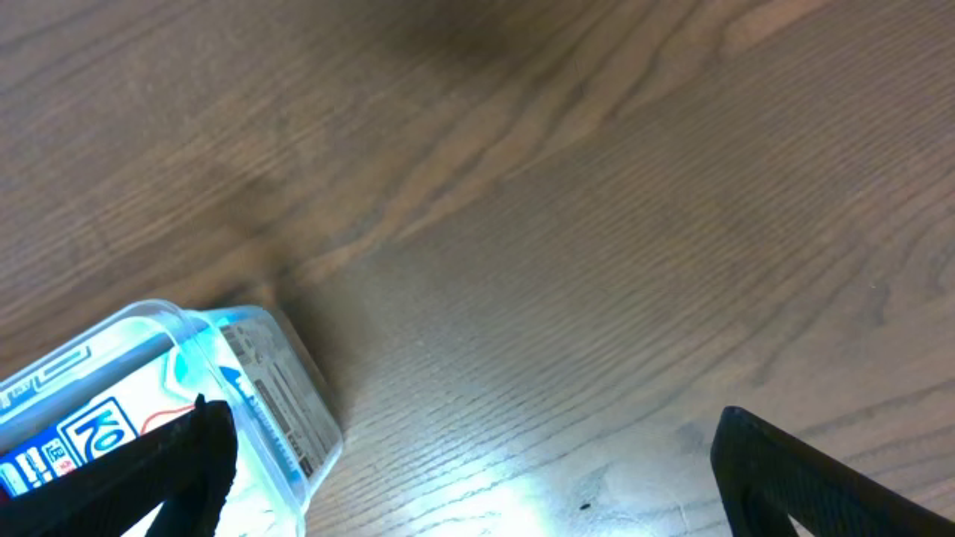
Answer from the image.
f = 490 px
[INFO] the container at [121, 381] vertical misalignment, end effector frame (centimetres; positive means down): 10.6
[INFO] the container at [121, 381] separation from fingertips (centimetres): 27.8
